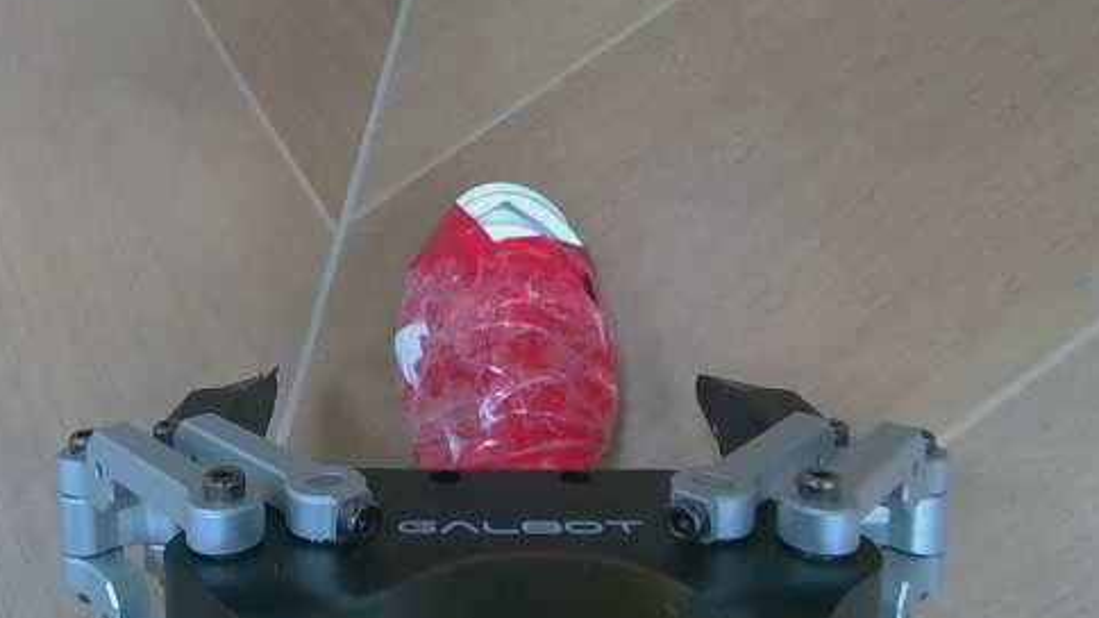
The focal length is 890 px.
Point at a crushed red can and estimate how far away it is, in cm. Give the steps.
Location: (502, 332)
Edges: (398, 327), (609, 327)
Span in pixels = 609 − 398 = 211 px
Actual span ≈ 5.1 cm
Distance = focal length × actual span ÷ span in pixels = 890 × 5.1 ÷ 211 = 21.5 cm
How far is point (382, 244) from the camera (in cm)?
26.5
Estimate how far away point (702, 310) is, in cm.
23.3
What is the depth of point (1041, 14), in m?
0.245
